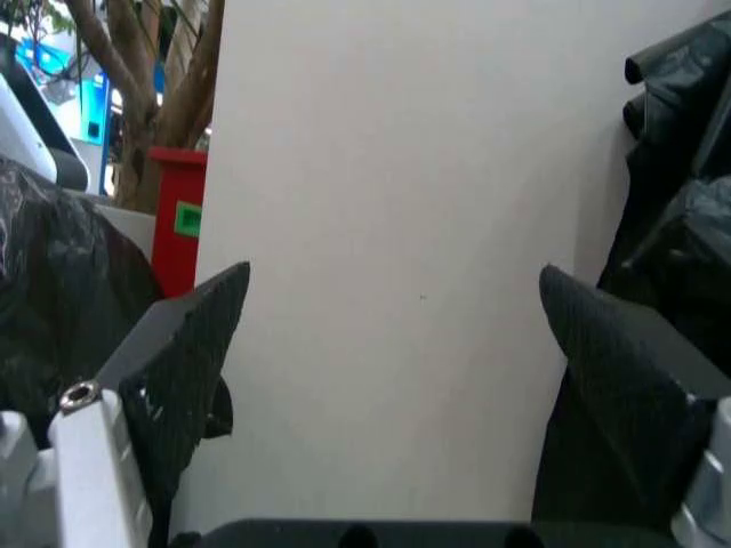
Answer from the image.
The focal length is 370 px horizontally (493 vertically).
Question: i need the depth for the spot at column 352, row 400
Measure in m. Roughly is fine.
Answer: 0.43 m

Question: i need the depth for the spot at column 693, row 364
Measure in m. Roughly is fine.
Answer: 0.08 m

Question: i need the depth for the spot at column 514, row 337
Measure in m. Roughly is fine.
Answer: 0.40 m

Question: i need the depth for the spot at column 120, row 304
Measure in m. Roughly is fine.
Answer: 0.37 m

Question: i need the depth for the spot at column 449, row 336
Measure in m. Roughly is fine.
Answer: 0.41 m

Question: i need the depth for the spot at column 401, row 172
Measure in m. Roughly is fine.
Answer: 0.41 m

